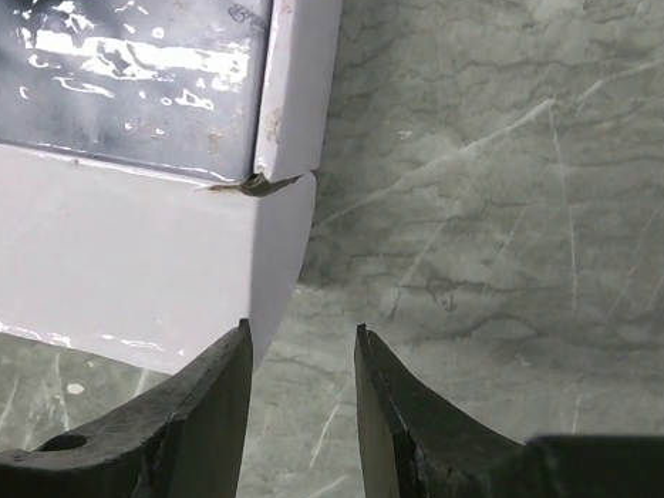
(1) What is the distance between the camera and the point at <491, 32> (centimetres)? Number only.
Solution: 17.5
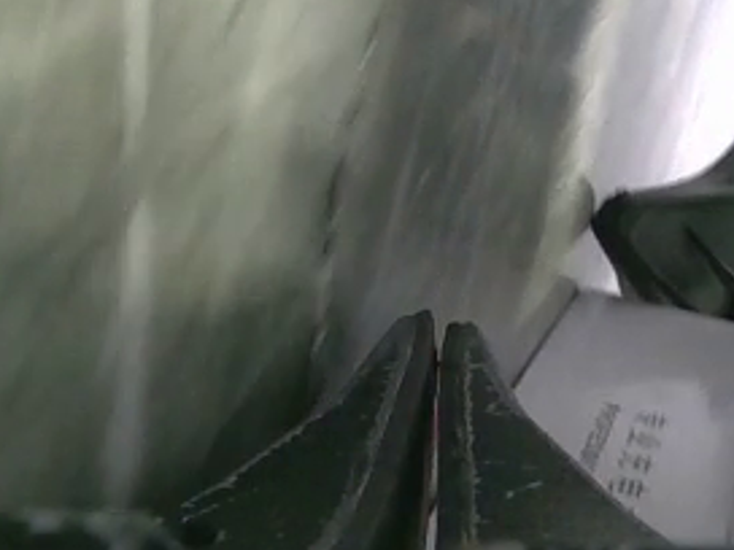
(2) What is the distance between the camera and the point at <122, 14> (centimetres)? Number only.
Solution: 7.5
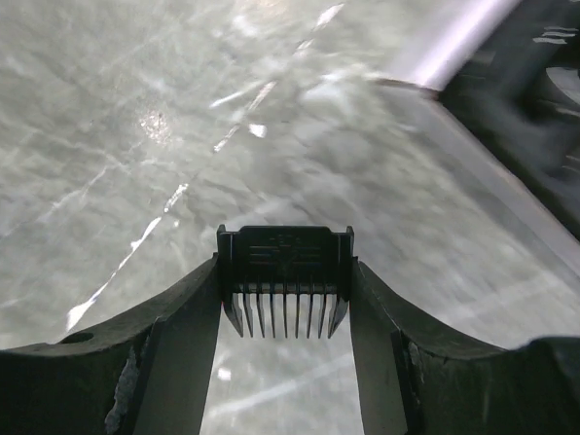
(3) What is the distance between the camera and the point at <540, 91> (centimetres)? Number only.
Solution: 12.0
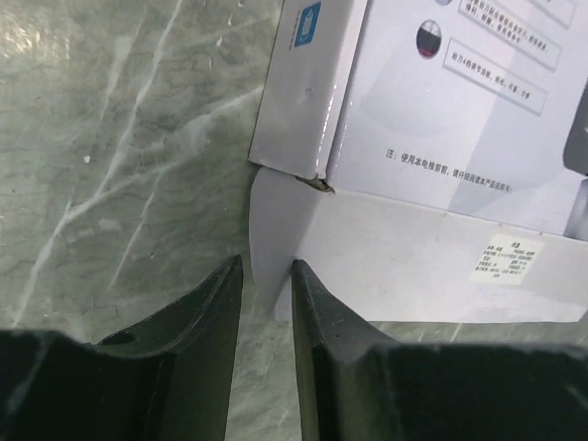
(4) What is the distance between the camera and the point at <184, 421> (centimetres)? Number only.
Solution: 6.6
